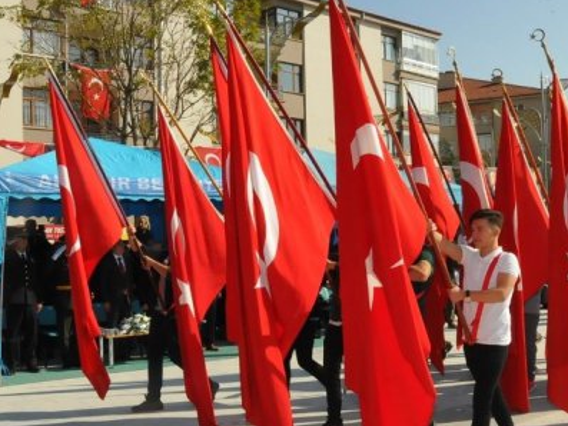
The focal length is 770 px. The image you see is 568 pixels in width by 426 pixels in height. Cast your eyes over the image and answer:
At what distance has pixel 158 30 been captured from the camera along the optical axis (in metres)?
20.7

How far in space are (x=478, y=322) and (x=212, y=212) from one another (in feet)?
9.76

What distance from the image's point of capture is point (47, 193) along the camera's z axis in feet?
36.1

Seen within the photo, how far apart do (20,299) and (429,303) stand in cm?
587

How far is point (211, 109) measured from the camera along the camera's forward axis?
85.9 feet

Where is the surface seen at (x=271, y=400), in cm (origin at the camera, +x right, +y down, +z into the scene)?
(-8, 123, 500)

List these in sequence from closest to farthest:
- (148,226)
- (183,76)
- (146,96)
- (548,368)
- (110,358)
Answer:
1. (548,368)
2. (110,358)
3. (148,226)
4. (183,76)
5. (146,96)

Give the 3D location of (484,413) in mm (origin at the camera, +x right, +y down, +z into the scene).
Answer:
(1370, 1374, 5156)

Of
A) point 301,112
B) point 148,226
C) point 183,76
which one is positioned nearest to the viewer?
point 148,226

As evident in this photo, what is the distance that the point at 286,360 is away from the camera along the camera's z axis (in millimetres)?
6899

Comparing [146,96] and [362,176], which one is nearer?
[362,176]

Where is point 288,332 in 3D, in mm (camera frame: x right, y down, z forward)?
(30, 818, 5235)

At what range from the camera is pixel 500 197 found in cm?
763

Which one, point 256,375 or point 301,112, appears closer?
point 256,375

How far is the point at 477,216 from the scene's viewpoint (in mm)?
5389

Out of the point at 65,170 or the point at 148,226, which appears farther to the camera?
the point at 148,226

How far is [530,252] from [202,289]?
331 centimetres

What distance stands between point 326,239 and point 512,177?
114 inches

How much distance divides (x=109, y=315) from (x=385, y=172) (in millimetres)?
7609

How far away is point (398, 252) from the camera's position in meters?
4.98

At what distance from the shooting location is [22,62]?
20.6 meters

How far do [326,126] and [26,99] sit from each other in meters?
16.6

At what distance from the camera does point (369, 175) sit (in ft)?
17.0
